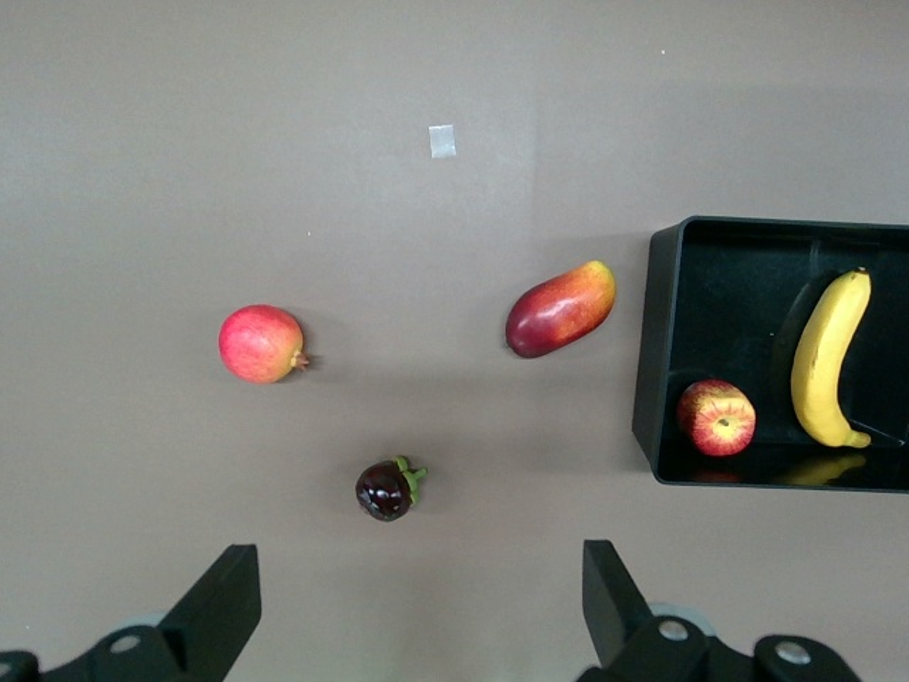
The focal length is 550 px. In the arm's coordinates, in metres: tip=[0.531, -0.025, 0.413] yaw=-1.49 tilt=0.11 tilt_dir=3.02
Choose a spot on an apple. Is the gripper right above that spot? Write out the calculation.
Apple: at (715, 412)
Spot straight below the gripper: (457, 330)
Gap right in the image ≈ 0.248 m
Gap up in the image ≈ -0.075 m
Image right, in the arm's axes = (cos(yaw), sin(yaw)) = (cos(-1.49), sin(-1.49)) = (0.081, -0.997)
Image up, in the arm's axes = (-sin(yaw), cos(yaw)) = (0.997, 0.081)
Move = gap right × image right + gap up × image up = 0.248 × (0.081, -0.997) + (-0.075) × (0.997, 0.081) = (-0.055, -0.253) m
Goal = tip + move = (0.531, -0.025) + (-0.055, -0.253) = (0.476, -0.278) m
Length of the move = √((-0.055)² + (-0.253)²) = 0.259 m
Lined up (within 0.02 m)? 0.259 ≥ 0.02, so no
